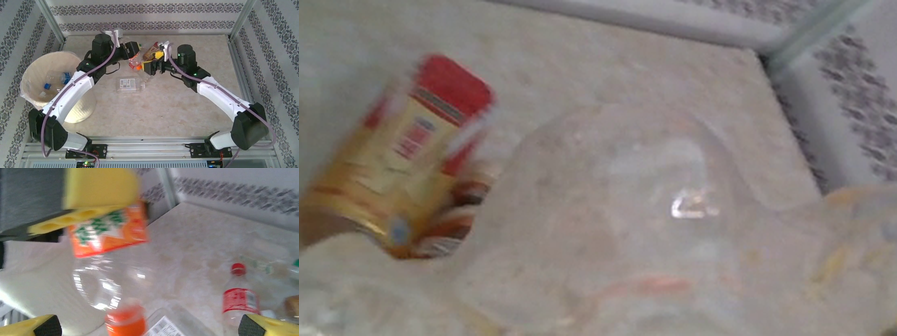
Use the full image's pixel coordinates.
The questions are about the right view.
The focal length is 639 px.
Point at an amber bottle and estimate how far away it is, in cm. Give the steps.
Pixel: (401, 164)
Opposite edges: (353, 131), (449, 201)
Apparent span = sqrt((449 - 353)**2 + (201 - 131)**2) = 119 px
Real span ~ 6.8 cm
Depth = focal length * real span / apparent span = 639 * 6.8 / 119 = 36.5 cm
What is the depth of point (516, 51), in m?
0.563
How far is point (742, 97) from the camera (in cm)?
76.5
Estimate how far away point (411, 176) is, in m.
0.367
